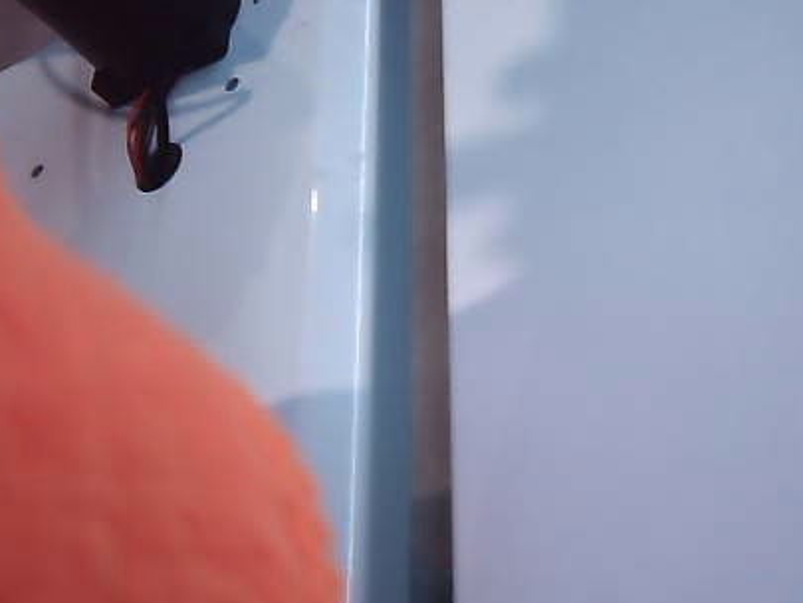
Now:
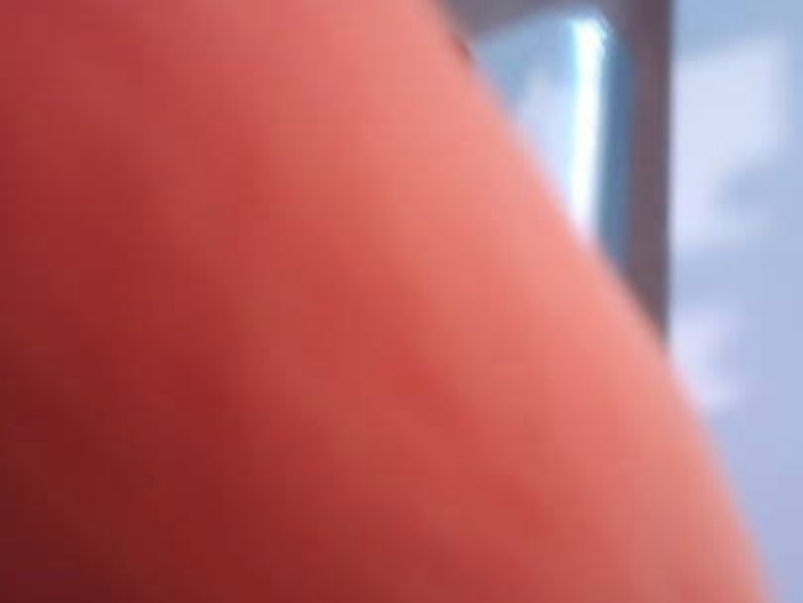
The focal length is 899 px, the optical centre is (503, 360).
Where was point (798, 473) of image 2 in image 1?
[572, 344]
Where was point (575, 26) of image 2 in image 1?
out of view
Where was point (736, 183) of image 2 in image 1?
[504, 70]
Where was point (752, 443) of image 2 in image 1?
[530, 321]
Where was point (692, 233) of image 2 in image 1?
[465, 123]
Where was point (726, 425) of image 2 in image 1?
[506, 307]
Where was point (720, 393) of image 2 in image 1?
[499, 278]
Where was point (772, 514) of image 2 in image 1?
[550, 386]
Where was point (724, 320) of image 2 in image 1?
[499, 206]
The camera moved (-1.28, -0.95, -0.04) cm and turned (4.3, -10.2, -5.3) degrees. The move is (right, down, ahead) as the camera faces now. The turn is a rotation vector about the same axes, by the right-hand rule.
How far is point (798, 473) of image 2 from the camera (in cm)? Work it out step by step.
Match in image 1: (572, 344)
Lens distortion: small
Without the rotation = (572, 344) rotated by (-4.3, 10.2, 5.3) degrees = (735, 426)
Disparity in x = 735 − 798 = -63 px
Pixels from centre = 735 − 503 = 232 px
Depth = (focal length × move right − pixels from centre × move ahead) ÷ disparity = (899 × (-1.28) − 232 × (-0.04)) ÷ (-63) = (-1150.72 − (-9.28)) ÷ (-63) = -1141.44 ÷ (-63) = 18.1 cm
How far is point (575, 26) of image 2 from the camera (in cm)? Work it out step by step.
Match in image 1: out of view, so can't triangulate
Estimated depth ≈ 33.0 cm
